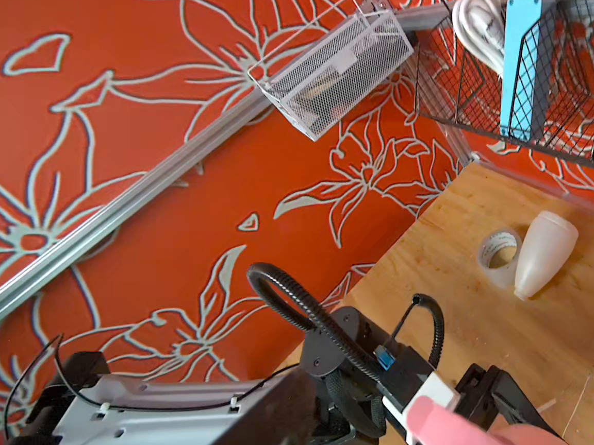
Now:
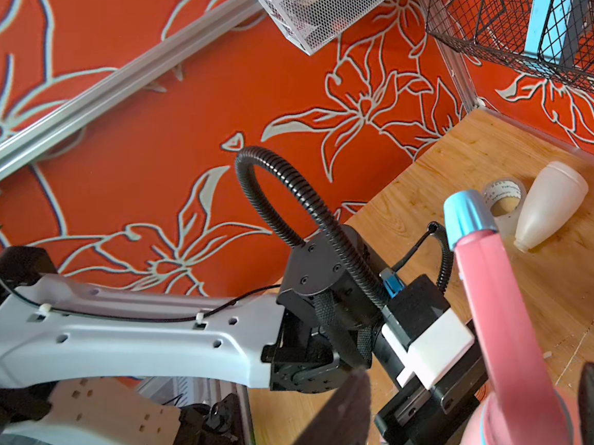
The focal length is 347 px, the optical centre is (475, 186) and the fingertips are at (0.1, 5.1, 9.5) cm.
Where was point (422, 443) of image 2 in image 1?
out of view
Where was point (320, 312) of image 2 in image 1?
[332, 390]
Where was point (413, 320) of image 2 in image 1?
[403, 389]
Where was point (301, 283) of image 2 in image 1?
[314, 364]
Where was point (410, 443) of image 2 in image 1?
out of view
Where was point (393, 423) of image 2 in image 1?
out of view
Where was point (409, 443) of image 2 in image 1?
out of view
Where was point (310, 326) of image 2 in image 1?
[326, 402]
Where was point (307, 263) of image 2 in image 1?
[318, 346]
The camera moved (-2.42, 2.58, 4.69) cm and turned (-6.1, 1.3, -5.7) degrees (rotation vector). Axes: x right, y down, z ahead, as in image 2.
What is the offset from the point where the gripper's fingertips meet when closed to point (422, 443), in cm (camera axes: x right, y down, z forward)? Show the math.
Match in image 1: out of view, so can't triangulate
Estimated depth ≈ 22.3 cm
Right of the camera ≈ -3.4 cm
Down from the camera ≈ 15.4 cm
From the fingertips = (right, down, depth) − fingertips = (-3.4, 15.4, 22.3) − (0.1, 5.1, 9.5) = (-3.5, 10.3, 12.8) cm
Between the fingers? no
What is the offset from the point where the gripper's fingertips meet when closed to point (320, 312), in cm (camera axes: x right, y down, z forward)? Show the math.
Match in image 1: (332, 390)
Lens distortion: small, but non-square pixels can throw off triangulation
Estimated depth ≈ 24.7 cm
Right of the camera ≈ -11.0 cm
Down from the camera ≈ 8.4 cm
From the fingertips = (right, down, depth) − fingertips = (-11.0, 8.4, 24.7) − (0.1, 5.1, 9.5) = (-11.1, 3.3, 15.2) cm
Between the fingers? no
